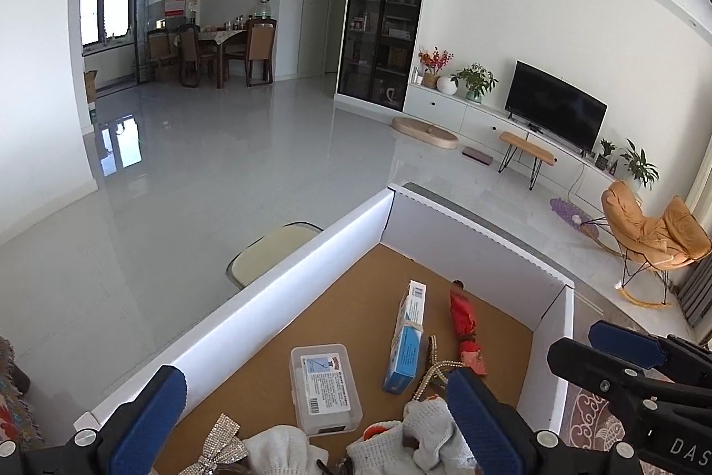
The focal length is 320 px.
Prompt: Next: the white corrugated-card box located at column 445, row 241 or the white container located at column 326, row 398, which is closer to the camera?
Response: the white container

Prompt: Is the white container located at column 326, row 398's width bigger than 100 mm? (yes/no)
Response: no

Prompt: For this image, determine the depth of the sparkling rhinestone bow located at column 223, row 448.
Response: approximately 23.8 cm

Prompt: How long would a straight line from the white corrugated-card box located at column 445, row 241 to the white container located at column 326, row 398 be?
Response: approximately 29.4 cm

